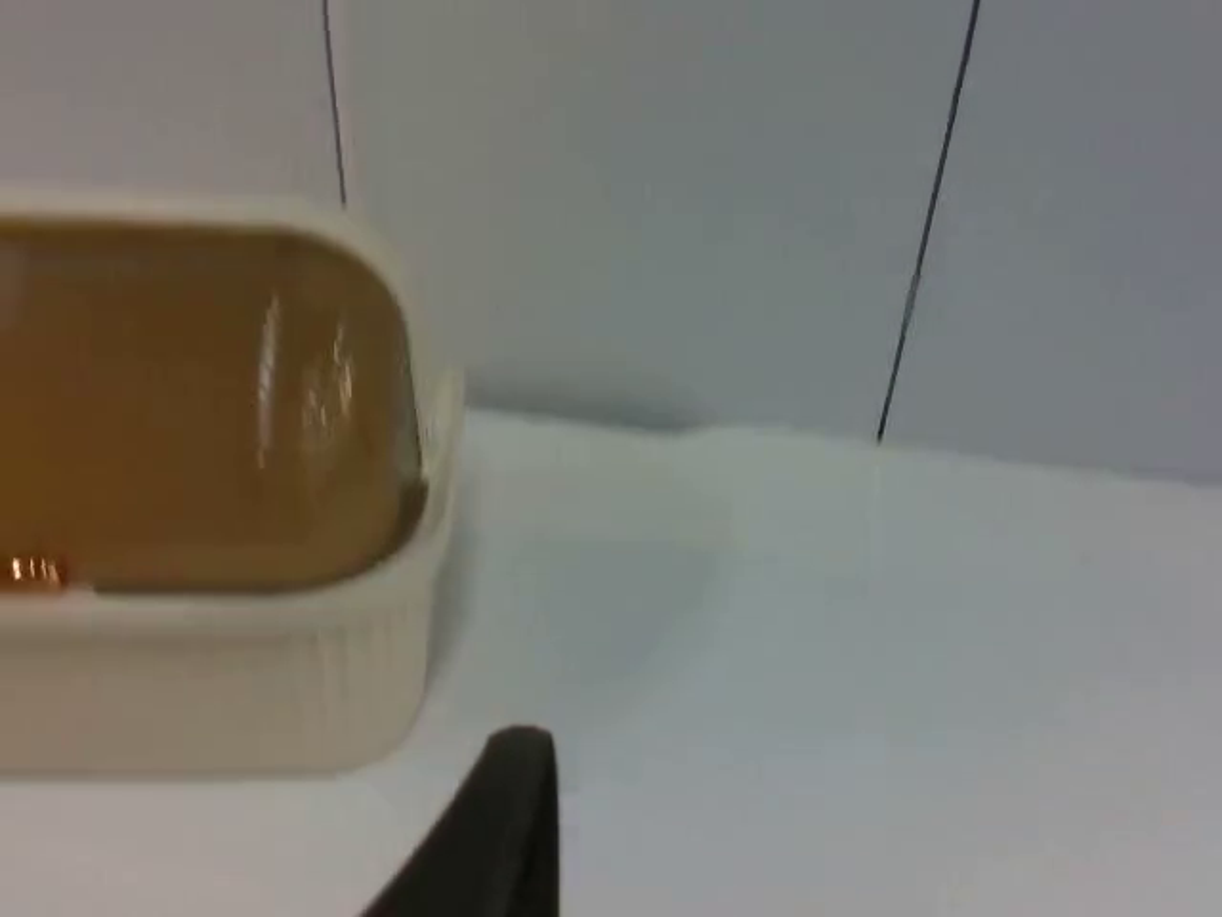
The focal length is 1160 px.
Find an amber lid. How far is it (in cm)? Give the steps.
Pixel: (210, 402)
Edges: (211, 224), (211, 589)
Size in the image = 589 − 224 = 365 px
Real size ≈ 16.1 cm
Distance = focal length × real size ÷ size in the image = 1160 × 16.1 ÷ 365 = 51.2 cm
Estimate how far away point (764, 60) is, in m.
0.72
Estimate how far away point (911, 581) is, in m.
0.73
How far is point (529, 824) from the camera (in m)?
0.09
